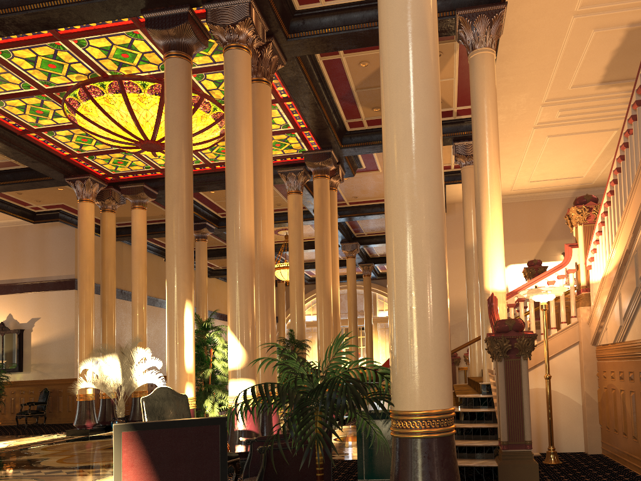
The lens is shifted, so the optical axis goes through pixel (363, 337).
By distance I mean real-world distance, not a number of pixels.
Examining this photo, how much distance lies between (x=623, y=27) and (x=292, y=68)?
516cm

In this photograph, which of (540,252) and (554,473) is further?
(540,252)

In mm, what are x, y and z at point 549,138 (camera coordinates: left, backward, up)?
(-4227, -12560, 4585)

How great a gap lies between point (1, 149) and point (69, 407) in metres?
8.01

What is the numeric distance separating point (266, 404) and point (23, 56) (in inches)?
335

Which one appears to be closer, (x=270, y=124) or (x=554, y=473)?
(x=554, y=473)

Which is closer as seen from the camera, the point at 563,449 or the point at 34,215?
the point at 563,449

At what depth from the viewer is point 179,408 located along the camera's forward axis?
5469mm

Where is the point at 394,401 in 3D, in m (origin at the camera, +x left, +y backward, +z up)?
(-0.18, -3.04, -0.36)

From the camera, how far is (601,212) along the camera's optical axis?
20.2ft

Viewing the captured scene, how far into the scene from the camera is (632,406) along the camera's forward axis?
551 cm

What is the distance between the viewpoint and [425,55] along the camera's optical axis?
121 inches

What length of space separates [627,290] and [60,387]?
52.7ft

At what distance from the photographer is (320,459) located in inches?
129

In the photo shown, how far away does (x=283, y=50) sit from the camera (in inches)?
314

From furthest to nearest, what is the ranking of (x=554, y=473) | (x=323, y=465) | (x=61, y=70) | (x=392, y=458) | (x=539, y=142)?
1. (x=539, y=142)
2. (x=61, y=70)
3. (x=554, y=473)
4. (x=323, y=465)
5. (x=392, y=458)

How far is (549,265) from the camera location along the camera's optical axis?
16.4 meters

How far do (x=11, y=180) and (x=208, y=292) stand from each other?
13.1 m

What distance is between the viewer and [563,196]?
16435 millimetres

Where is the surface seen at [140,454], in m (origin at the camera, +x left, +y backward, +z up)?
(1.28, -3.16, -0.68)

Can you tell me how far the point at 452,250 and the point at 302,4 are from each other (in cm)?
1048

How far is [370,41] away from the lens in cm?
785

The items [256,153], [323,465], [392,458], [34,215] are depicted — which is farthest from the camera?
[34,215]
